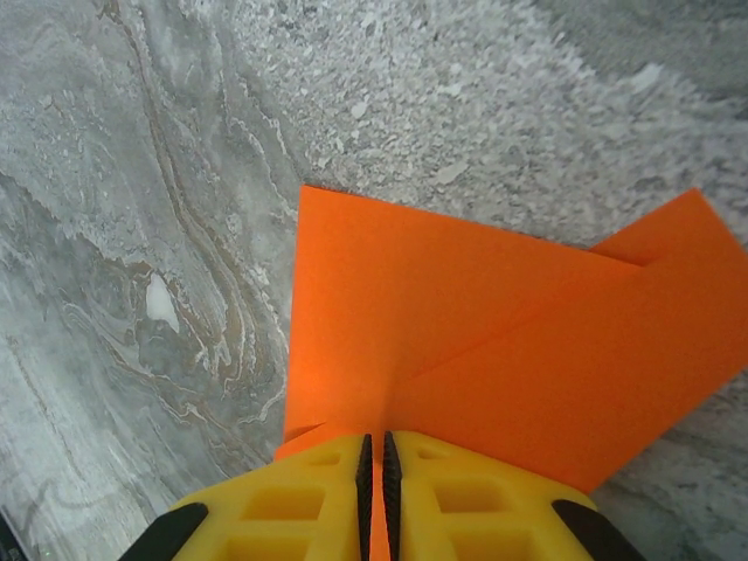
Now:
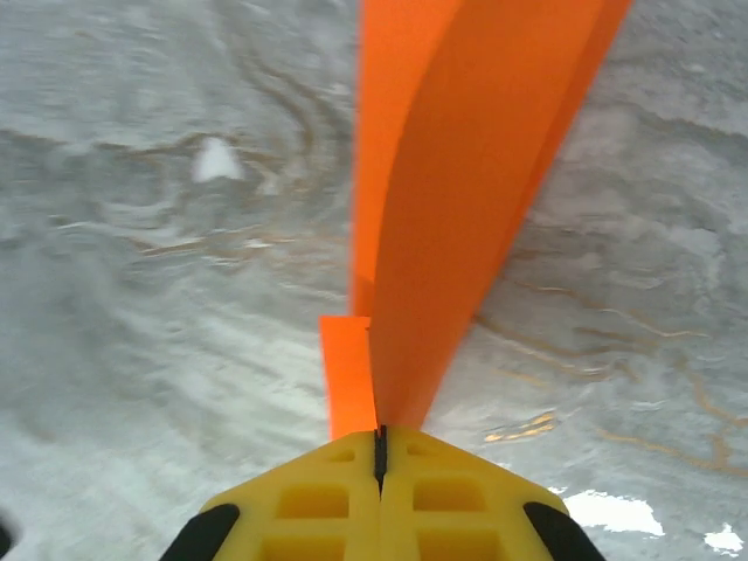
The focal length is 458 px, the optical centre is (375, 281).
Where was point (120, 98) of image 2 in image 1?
[89, 193]
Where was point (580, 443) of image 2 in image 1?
out of view
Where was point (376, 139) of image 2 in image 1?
[296, 365]
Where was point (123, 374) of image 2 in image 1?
[115, 460]
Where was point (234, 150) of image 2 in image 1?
[173, 298]
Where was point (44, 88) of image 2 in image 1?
[42, 157]
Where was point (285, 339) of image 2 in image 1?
hidden
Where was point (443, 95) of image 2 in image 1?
[369, 354]
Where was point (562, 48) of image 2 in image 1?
[559, 366]
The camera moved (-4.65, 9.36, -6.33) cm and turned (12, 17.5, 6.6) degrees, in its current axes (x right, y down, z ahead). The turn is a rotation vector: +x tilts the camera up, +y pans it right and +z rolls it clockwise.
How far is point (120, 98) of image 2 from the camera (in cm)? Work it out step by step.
Match in image 1: (89, 193)
Lens distortion: small
With the camera's turn undone = (89, 193) rotated by (-12, -17.5, -6.6) degrees = (-160, 331)
Parallax in x = -160 - 120 = -280 px
Pixels from centre = -160 - 375 = -535 px
Depth = (focal length * move right - pixels from centre * move ahead) / parallax = (458 * (-4.65) - (-535) * (-6.33)) / (-280) = (-2129.7 - 3386.55) / (-280) = -5516.25 / (-280) = 19.7 cm
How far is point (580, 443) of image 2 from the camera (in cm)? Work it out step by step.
Match in image 1: out of view, so can't triangulate
Depth by eye ≈ 13.9 cm
